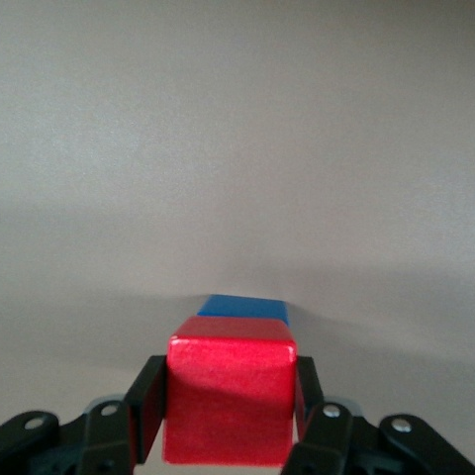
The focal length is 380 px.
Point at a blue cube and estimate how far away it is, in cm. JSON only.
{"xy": [248, 306], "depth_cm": 22.9}
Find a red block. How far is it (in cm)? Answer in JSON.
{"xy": [230, 401], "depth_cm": 14.5}
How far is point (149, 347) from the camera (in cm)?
24.5
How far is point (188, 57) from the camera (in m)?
0.235
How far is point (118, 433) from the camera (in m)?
0.104
